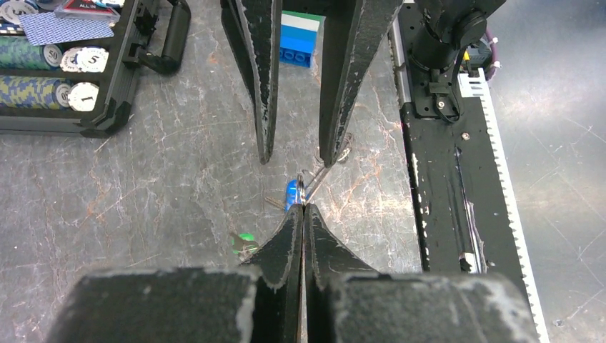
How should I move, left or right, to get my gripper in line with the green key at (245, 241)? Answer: Left
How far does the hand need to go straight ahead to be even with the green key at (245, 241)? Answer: 3.6 in
